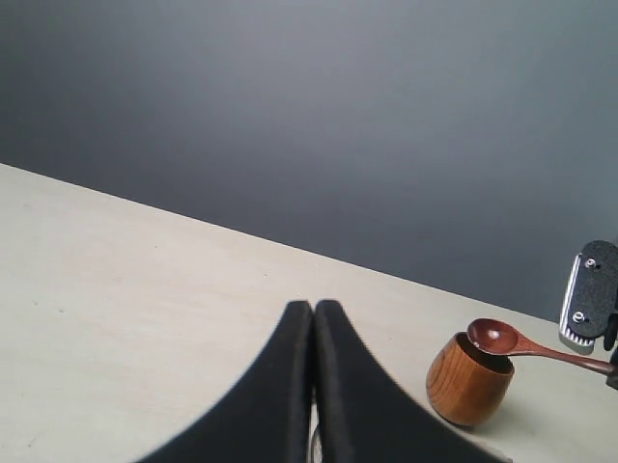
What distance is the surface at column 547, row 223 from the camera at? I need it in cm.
109.4 cm
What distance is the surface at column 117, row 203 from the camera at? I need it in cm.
70.1 cm
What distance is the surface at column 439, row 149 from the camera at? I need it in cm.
100.6 cm
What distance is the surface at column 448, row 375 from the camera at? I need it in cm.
52.2 cm
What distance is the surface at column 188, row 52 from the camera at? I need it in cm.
87.9 cm
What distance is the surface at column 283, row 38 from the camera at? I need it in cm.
87.9 cm
